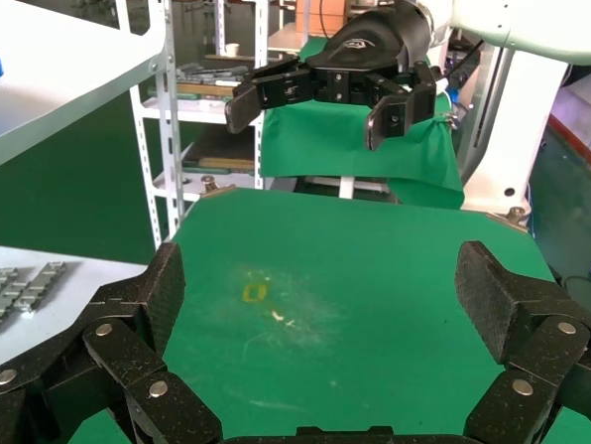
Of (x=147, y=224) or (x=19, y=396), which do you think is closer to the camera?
(x=19, y=396)

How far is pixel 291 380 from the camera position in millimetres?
468

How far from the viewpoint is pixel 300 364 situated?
48.8 centimetres

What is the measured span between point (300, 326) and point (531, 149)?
1650mm

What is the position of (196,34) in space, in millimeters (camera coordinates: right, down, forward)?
(-896, -1699, 3904)

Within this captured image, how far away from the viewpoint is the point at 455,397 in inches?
18.30

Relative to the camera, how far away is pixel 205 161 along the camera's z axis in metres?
1.761

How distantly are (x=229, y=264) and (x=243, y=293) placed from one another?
0.065 meters

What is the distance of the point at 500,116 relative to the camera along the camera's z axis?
5.795 feet

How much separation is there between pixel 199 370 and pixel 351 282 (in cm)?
24.6

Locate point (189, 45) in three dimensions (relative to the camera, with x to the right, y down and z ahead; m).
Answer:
(-0.901, -1.503, 3.665)

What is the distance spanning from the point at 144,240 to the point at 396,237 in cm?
147.7

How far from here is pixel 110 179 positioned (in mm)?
2360

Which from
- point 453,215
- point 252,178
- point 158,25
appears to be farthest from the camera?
point 252,178

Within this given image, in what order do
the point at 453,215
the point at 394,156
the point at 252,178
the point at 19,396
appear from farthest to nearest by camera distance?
the point at 252,178 → the point at 394,156 → the point at 453,215 → the point at 19,396

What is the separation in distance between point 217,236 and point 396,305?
291 mm

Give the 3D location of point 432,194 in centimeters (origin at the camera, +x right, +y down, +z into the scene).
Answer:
(42.6, -8.6, 134.7)

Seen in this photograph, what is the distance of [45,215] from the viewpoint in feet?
6.687

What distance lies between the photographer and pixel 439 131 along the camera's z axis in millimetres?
1250

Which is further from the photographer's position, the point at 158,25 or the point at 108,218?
the point at 108,218

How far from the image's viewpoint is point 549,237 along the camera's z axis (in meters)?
2.289

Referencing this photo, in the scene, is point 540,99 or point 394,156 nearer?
point 394,156

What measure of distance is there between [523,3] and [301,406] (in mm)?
487
